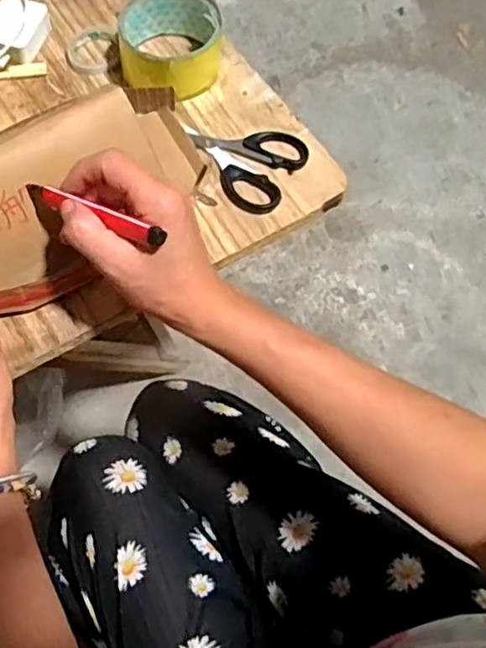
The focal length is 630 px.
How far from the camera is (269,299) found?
1101 millimetres

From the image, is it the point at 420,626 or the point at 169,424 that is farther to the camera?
the point at 169,424

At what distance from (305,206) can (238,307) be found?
15.3 centimetres

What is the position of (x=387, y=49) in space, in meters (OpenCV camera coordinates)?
(0.297, -0.584, 1.401)

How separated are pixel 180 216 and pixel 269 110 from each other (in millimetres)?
227

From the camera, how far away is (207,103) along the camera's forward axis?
54.4 centimetres

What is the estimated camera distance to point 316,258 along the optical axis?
1.140 m

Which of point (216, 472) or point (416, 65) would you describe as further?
point (416, 65)

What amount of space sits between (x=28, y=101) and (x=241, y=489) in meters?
0.381

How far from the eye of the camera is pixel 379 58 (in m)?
1.390

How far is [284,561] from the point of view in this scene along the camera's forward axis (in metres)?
0.528

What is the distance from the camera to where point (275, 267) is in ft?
3.687

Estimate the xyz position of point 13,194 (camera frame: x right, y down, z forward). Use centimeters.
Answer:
(-15.5, -8.7, 40.5)

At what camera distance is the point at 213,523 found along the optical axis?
21.87 inches

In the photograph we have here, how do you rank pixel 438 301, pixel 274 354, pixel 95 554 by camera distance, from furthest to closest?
1. pixel 438 301
2. pixel 95 554
3. pixel 274 354

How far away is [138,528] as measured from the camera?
49.1 centimetres

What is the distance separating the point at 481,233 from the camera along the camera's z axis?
120.9cm

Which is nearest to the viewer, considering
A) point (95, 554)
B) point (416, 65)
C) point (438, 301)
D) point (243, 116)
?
point (95, 554)

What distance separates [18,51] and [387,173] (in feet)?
2.771

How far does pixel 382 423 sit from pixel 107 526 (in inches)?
9.44

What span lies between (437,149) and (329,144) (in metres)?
0.207

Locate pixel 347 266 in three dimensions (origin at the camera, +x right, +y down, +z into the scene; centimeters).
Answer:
(17.3, -10.0, 114.0)

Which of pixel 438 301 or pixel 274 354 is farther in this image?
pixel 438 301
